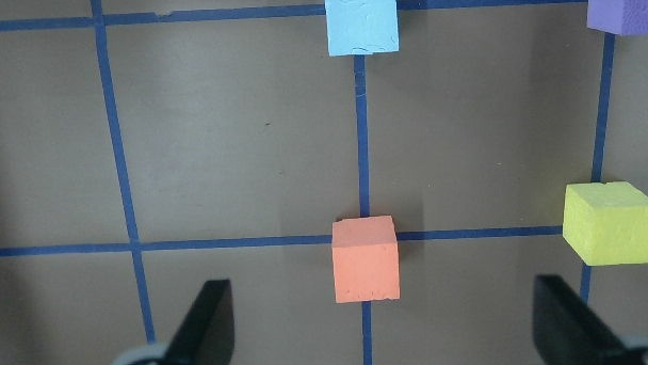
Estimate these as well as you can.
Input: How far does the hand have to reach forward to get level with the block located at <610, 219>? Round it.
Output: Roughly 28cm
